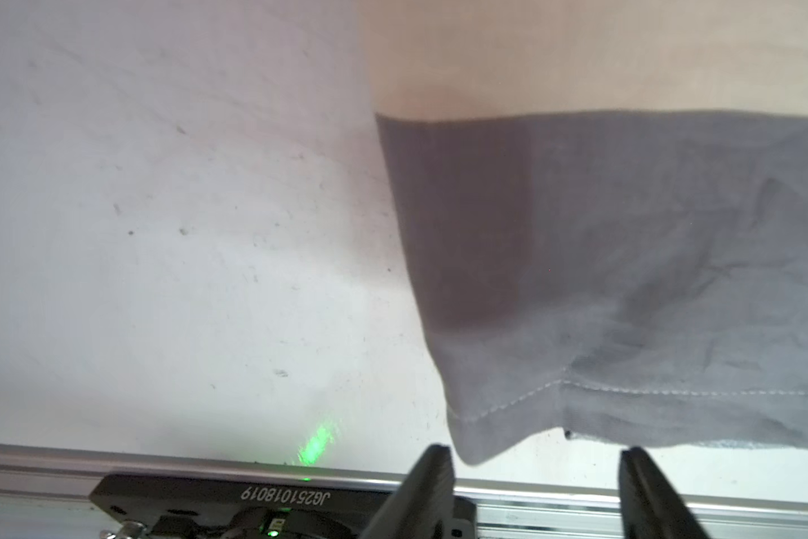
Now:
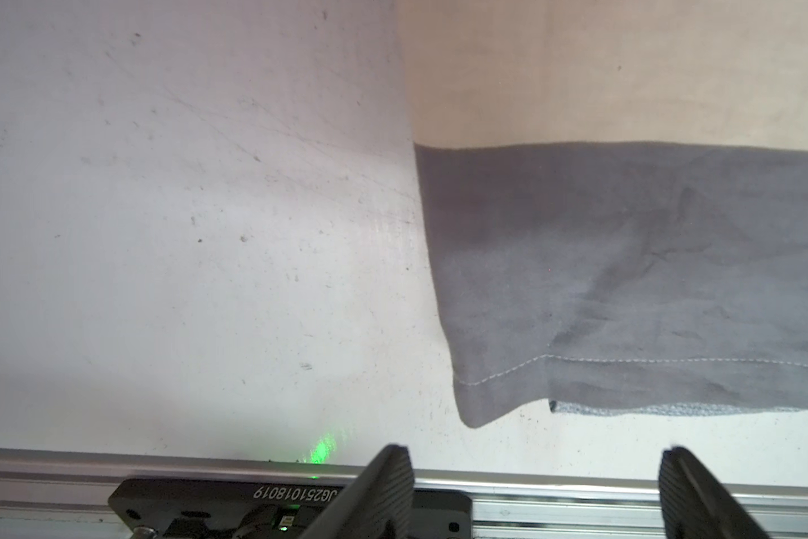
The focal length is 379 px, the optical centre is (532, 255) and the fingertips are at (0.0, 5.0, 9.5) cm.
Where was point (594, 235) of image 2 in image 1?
[632, 241]
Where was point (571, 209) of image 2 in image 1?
[602, 206]
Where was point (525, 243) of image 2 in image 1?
[536, 250]
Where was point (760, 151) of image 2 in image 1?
out of view
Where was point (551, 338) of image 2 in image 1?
[568, 362]
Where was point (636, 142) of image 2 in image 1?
[704, 112]
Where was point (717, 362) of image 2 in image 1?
[777, 396]
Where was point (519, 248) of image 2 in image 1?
[528, 257]
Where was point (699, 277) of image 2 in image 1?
[772, 298]
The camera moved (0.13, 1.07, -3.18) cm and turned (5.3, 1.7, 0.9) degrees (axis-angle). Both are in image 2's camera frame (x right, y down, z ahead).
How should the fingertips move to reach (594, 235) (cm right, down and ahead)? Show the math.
Same point in image 1: (632, 241)
Lens distortion: small
With the camera's turn undone = (632, 241) rotated by (-5.3, -1.7, -0.9) degrees = (620, 275)
Disparity in y = 275 - 235 = 40 px
Pixels from centre = 275 - 255 = 20 px
Depth = (focal length · move down - pixels from centre · move ahead) / disparity = (379 · 1.07 - 20 · (-3.18)) / 40 = (405.53 - (-63.6)) / 40 = 469.13 / 40 = 11.7 cm
Right of the camera = (x - centre x) · depth / focal length = (594 - 532) · 11.7 / 379 = 1.9 cm
Down from the camera = (y - centre y) · depth / focal length = (235 - 255) · 11.7 / 379 = -0.6 cm
From the fingertips = (right, down, depth) - fingertips = (1.9, -0.6, 11.7) - (0.0, 5.0, 9.5) = (1.9, -5.6, 2.2) cm
Would closing now pinch that exact spot? no
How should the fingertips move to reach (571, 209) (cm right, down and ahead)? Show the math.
Same point in image 1: (602, 206)
Lens distortion: small
With the camera's turn undone = (602, 206) rotated by (-5.3, -1.7, -0.9) degrees = (589, 240)
Disparity in y = 240 - 209 = 31 px
Pixels from centre = 240 - 255 = -15 px
Depth = (focal length · move down - pixels from centre · move ahead) / disparity = (379 · 1.07 - (-15) · (-3.18)) / 31 = (405.53 - 47.7) / 31 = 357.83 / 31 = 11.5 cm
Right of the camera = (x - centre x) · depth / focal length = (571 - 532) · 11.5 / 379 = 1.2 cm
Down from the camera = (y - centre y) · depth / focal length = (209 - 255) · 11.5 / 379 = -1.4 cm
From the fingertips = (right, down, depth) - fingertips = (1.2, -1.4, 11.5) - (0.0, 5.0, 9.5) = (1.2, -6.4, 2.0) cm
Would closing now pinch that exact spot? no
